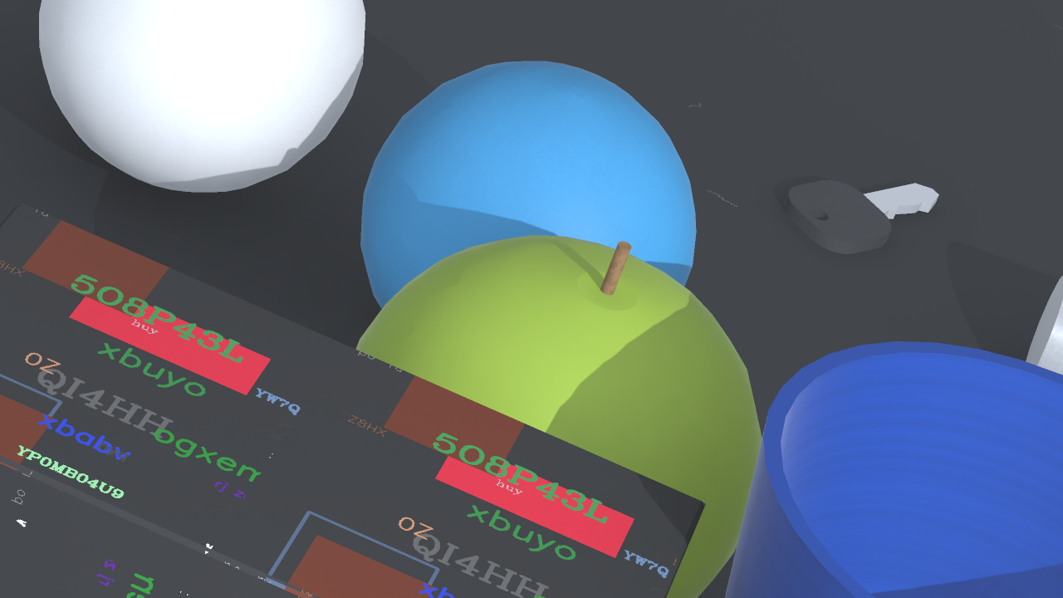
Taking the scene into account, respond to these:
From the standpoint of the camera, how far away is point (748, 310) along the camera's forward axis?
2.698ft

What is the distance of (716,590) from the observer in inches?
29.09

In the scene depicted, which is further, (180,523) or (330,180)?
(330,180)

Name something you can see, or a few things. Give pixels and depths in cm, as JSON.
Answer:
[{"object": "key", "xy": [852, 213], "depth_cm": 86.1}]

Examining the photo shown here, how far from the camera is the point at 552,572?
60.8 cm

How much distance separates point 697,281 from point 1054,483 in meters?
0.173

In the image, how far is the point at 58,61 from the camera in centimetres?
76.4

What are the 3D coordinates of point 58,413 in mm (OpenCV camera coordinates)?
(-75, 18, 602)

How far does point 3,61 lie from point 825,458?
24.0cm

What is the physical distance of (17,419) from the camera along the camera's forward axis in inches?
23.54

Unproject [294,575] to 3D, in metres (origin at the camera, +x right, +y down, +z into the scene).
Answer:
(-0.036, 0.043, 0.588)

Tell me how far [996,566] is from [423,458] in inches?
4.51

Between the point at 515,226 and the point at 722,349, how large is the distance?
5.9cm

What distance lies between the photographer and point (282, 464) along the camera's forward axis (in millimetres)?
609

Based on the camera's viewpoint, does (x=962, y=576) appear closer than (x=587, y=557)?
No

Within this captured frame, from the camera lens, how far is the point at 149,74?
75.2 centimetres

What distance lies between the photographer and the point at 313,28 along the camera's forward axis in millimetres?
759

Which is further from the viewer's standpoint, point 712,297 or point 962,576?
point 712,297
